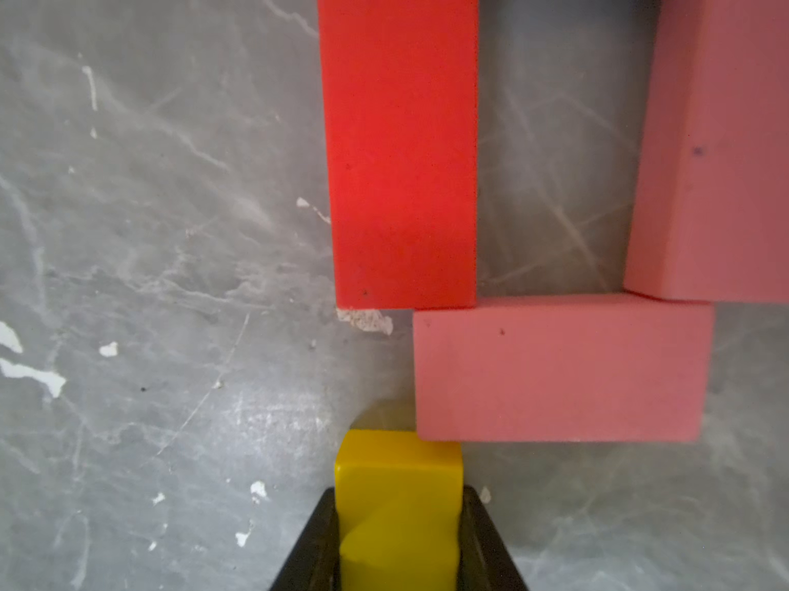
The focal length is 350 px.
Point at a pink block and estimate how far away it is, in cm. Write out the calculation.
Location: (560, 367)
Edges: (414, 366), (708, 367)
Apparent span = √((708 − 414)² + (367 − 366)²) = 294 px
Actual span ≈ 5.9 cm
Depth = focal length × actual span ÷ apparent span = 350 × 5.9 ÷ 294 = 7.0 cm
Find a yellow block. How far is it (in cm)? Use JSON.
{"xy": [398, 465], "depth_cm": 7.9}
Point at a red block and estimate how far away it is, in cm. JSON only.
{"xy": [401, 155], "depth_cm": 6.6}
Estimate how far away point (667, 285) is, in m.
0.069
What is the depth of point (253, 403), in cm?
9.5
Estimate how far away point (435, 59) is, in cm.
6.3
